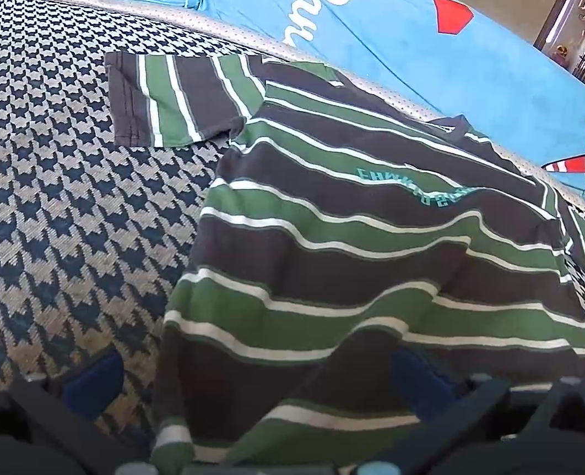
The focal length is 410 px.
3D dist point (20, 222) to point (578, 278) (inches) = 19.1
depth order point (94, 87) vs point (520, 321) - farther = point (94, 87)
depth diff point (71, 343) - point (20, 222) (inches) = -1.4
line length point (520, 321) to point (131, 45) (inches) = 17.9
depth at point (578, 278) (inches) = 14.0
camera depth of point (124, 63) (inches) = 13.9
